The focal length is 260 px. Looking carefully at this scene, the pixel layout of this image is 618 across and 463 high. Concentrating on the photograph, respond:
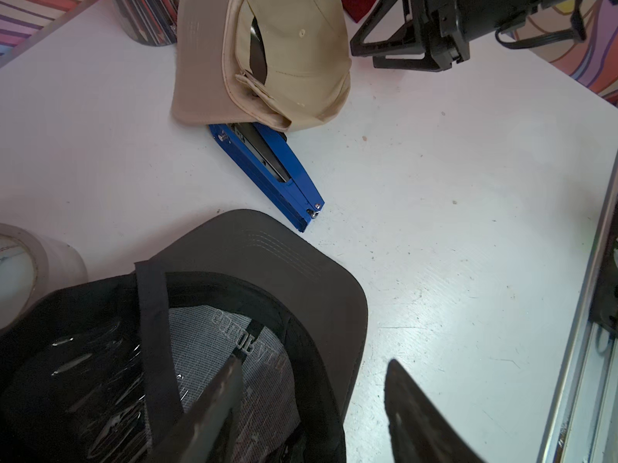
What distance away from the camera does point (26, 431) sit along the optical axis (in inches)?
6.03

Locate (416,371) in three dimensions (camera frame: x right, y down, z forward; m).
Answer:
(0.111, 0.134, 0.267)

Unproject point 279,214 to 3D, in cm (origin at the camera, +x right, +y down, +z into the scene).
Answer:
(-3.3, -1.9, 29.4)

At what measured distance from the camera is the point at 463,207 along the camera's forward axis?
0.32 meters

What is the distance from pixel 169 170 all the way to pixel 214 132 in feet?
0.21

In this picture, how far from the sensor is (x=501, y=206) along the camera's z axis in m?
0.33

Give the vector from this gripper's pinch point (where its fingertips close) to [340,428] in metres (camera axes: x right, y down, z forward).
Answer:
(0.021, 0.076, 0.082)

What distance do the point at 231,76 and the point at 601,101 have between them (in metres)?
0.56

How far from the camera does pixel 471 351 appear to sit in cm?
27.9

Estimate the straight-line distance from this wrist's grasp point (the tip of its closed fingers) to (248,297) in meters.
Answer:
0.15

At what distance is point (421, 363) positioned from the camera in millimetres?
270

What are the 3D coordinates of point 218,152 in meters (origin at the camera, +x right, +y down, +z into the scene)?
(-0.106, -0.088, 0.305)

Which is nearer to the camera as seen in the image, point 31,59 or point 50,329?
point 50,329

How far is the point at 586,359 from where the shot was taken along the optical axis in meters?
0.29

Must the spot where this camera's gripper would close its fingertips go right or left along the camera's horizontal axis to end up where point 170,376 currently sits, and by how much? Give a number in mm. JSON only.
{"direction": "left", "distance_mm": 88}

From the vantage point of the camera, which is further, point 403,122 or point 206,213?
point 403,122

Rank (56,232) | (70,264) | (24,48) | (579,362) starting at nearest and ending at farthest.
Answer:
(70,264), (56,232), (579,362), (24,48)

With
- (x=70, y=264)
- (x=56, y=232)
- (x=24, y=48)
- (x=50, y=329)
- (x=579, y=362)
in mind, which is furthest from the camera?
(x=24, y=48)

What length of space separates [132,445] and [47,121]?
0.32m

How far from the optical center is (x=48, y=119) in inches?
11.45

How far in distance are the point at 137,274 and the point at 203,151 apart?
6.51 inches

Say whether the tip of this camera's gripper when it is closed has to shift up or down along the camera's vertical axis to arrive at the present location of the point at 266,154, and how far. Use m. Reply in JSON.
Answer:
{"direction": "up", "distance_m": 0.129}

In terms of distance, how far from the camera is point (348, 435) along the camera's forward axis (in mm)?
246

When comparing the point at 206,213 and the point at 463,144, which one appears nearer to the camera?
the point at 206,213

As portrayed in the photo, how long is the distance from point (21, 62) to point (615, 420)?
0.76m

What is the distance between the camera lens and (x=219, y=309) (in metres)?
0.24

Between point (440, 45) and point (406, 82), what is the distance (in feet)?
0.40
